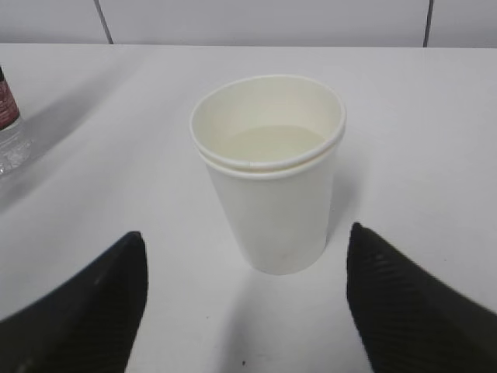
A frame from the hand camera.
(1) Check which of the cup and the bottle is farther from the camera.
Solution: The bottle.
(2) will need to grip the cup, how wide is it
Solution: Approx. 2.4 inches.
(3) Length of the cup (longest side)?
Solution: Approx. 4.2 inches.
